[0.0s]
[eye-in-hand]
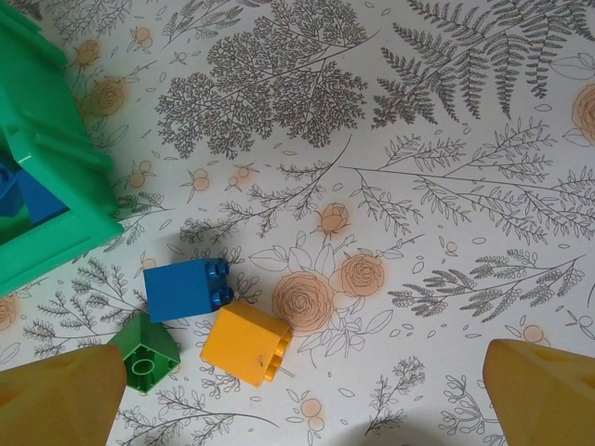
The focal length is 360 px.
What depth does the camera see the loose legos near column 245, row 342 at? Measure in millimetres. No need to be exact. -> About 202 millimetres
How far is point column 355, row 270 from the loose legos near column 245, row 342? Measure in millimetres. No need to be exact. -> About 79 millimetres
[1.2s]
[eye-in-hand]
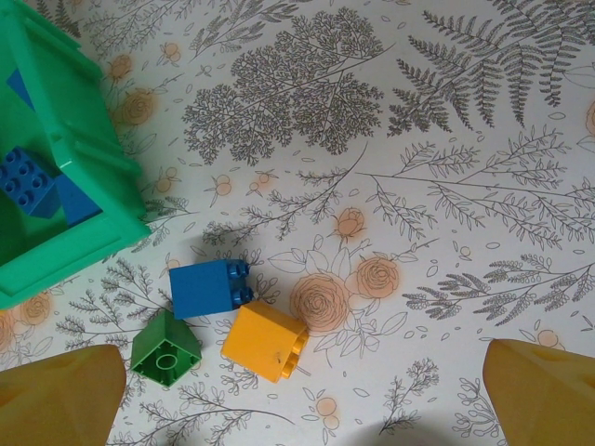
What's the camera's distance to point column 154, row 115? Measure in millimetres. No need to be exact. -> About 277 millimetres
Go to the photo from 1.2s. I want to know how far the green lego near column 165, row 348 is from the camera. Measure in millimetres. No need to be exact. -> About 234 millimetres
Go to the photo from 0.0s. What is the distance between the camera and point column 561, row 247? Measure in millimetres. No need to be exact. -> About 211 millimetres
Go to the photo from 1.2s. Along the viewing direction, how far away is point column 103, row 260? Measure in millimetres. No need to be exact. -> About 272 millimetres
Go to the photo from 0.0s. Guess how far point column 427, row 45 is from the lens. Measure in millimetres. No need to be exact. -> About 232 millimetres
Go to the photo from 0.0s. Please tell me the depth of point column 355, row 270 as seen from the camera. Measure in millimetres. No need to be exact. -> About 227 millimetres
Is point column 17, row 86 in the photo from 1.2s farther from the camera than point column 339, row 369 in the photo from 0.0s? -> Yes
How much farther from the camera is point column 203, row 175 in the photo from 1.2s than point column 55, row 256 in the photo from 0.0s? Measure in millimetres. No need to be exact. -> 44 millimetres
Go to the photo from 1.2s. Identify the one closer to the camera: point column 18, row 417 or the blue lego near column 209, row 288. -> Point column 18, row 417
